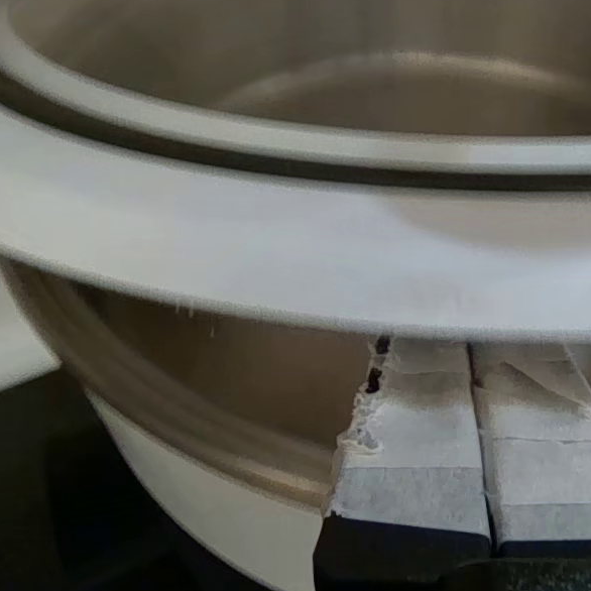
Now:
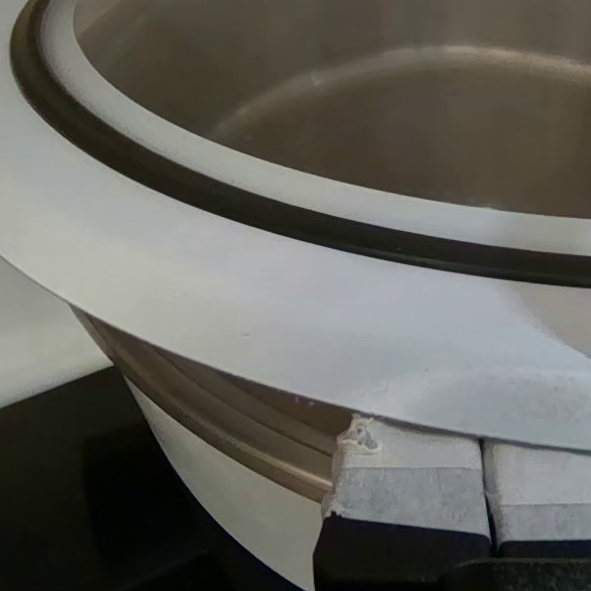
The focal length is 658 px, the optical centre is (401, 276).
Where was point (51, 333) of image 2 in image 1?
[2, 333]
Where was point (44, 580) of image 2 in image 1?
[5, 581]
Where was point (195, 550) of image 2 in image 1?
[156, 547]
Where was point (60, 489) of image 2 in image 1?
[20, 491]
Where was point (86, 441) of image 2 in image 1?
[47, 443]
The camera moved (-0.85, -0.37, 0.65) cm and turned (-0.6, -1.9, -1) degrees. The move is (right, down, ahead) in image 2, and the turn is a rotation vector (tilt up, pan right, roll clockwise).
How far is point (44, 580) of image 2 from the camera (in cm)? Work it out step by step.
In image 1: (5, 581)
Lens distortion: too large to triangulate
Depth by eye ≈ 22.7 cm
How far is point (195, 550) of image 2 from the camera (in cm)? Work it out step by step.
In image 1: (156, 547)
Lens distortion: small
Without the rotation = (156, 547) rotated by (0.6, 1.9, 1) degrees = (177, 532)
Parallax in x = 177 - 195 = -18 px
Pixels from centre = 177 - 401 = -224 px
Depth = (focal length * move right - pixels from centre * move ahead) / parallax = (658 * (-0.85) - (-224) * 0.65) / (-18) = (-559.3 - (-145.6)) / (-18) = -413.7 / (-18) = 23.0 cm
